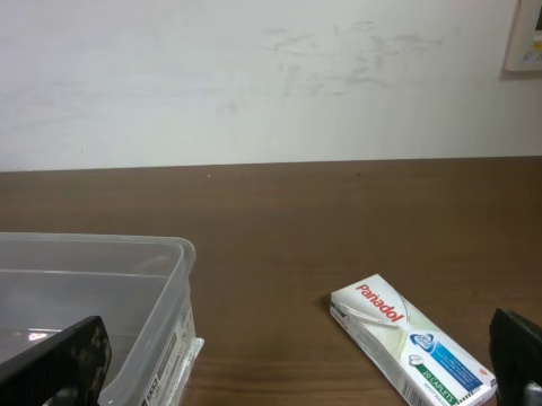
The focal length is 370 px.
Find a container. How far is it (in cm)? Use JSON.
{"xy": [18, 283], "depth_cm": 29.1}
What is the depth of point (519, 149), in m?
0.613
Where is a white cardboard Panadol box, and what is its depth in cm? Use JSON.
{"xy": [437, 376], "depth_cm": 23.5}
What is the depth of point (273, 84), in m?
0.565
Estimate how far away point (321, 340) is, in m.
0.303
